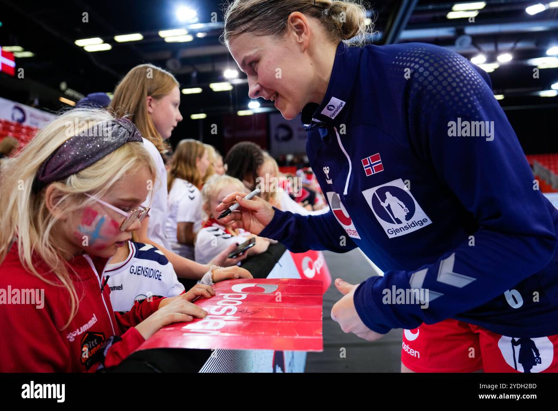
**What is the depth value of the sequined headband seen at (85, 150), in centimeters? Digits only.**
81.2

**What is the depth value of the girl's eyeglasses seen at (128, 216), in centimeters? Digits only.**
84.9

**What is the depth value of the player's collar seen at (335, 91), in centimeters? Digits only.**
81.6

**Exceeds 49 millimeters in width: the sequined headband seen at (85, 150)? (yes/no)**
Yes.

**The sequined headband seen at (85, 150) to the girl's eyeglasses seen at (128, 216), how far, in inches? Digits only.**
5.1

